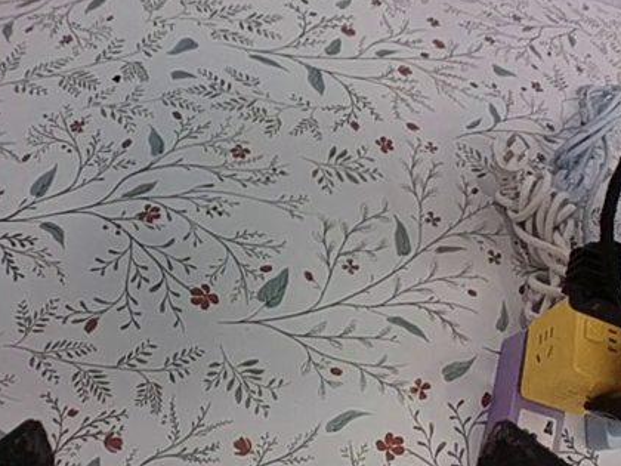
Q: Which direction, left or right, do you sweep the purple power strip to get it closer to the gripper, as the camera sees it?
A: Left.
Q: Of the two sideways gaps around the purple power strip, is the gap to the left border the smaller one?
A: No.
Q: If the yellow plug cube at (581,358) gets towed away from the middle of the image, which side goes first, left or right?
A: Right.
